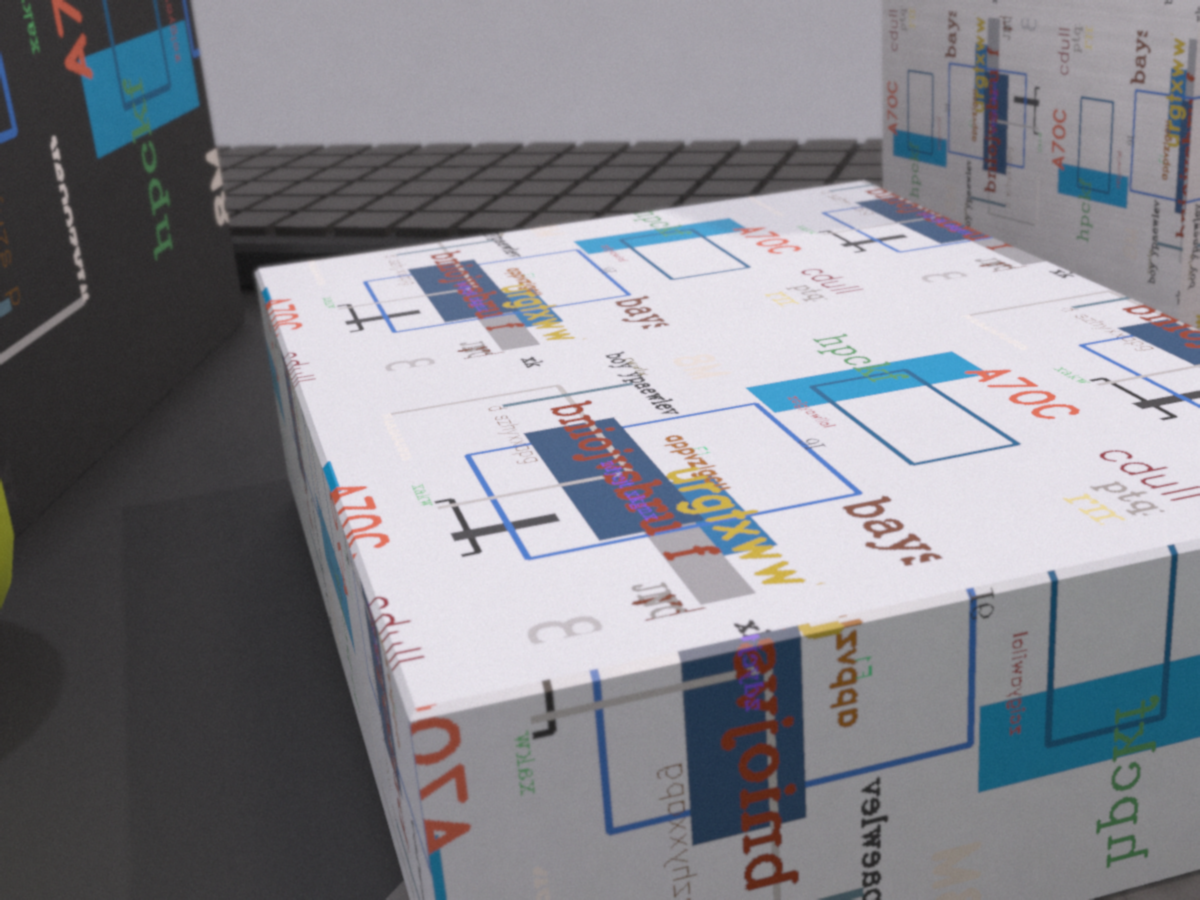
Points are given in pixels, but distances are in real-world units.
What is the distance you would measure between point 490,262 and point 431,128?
0.555m

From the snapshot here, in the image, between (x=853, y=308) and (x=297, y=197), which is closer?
(x=853, y=308)

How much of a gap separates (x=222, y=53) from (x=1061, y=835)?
758 mm

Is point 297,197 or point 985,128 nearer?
point 985,128

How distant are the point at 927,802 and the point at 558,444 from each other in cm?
6.6

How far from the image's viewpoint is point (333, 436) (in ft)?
0.685

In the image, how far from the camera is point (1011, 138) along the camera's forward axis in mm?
328

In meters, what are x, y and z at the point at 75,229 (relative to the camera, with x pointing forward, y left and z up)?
(0.324, 0.109, 0.046)

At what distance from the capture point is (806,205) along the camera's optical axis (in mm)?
305

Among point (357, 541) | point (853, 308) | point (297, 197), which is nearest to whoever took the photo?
point (357, 541)

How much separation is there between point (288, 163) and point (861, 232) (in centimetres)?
29.9

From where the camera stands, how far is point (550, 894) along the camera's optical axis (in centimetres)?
15.4

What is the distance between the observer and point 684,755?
0.153 metres

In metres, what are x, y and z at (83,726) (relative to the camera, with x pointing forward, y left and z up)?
(0.233, 0.077, -0.041)

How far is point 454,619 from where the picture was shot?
15.9cm

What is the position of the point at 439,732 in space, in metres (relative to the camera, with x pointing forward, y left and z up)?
(0.144, 0.015, -0.026)

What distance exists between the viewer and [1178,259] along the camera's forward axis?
29.6 centimetres

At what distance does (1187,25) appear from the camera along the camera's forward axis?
0.281 metres

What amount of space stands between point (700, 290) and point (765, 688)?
4.58 inches

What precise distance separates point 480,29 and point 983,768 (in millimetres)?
679

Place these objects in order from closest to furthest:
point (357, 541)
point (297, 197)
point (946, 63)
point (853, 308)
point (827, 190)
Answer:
point (357, 541) < point (853, 308) < point (827, 190) < point (946, 63) < point (297, 197)

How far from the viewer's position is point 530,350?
0.236 metres
